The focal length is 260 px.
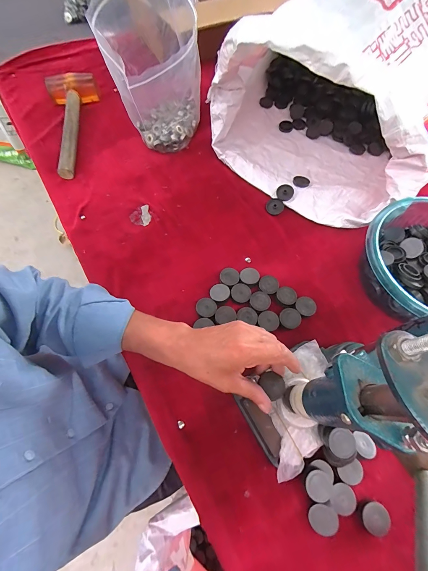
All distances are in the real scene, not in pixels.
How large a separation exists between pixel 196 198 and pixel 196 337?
312 millimetres

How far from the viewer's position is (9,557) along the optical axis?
0.691ft

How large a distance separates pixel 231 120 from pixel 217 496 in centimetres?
64.2

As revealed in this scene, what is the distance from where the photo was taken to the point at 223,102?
515 mm

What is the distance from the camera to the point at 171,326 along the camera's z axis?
329 millimetres

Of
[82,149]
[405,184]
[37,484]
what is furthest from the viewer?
[82,149]

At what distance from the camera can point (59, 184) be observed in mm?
537

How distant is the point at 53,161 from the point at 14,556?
1.949 ft

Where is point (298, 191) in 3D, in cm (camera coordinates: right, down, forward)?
(16.7, -18.7, 51.0)

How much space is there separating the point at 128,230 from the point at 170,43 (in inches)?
15.05

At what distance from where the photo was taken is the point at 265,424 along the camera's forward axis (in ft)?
1.091

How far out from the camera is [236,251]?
1.533 feet

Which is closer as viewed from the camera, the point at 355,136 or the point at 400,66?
the point at 400,66

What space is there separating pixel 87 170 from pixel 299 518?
2.281 ft

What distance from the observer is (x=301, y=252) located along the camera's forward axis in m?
0.478

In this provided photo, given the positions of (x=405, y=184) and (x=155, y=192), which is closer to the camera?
(x=405, y=184)

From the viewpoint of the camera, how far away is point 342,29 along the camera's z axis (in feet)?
1.430

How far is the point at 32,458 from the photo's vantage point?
0.894ft

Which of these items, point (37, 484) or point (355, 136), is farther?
point (355, 136)

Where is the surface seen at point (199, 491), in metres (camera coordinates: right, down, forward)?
(-0.018, 0.264, 0.330)

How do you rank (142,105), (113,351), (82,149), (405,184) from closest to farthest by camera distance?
1. (113,351)
2. (405,184)
3. (142,105)
4. (82,149)

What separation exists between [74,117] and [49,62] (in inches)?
13.64

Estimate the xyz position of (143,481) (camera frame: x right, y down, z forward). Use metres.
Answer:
(-0.125, 0.348, 0.457)
